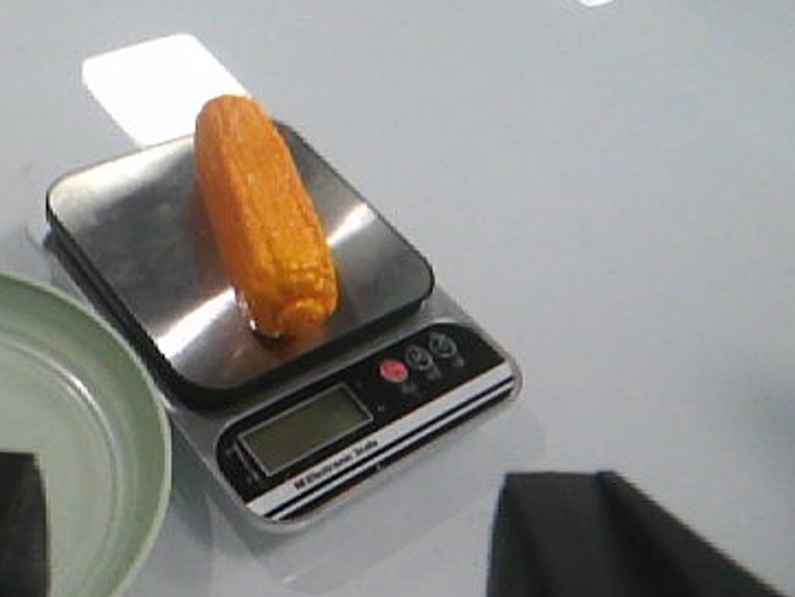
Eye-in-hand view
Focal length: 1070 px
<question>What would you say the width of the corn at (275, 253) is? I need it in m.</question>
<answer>roughly 0.041 m</answer>
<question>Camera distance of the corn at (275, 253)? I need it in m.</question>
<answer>roughly 0.420 m</answer>
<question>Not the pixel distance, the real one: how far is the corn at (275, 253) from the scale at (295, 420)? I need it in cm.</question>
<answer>roughly 6.7 cm</answer>
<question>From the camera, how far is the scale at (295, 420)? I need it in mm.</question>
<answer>roughly 429 mm</answer>
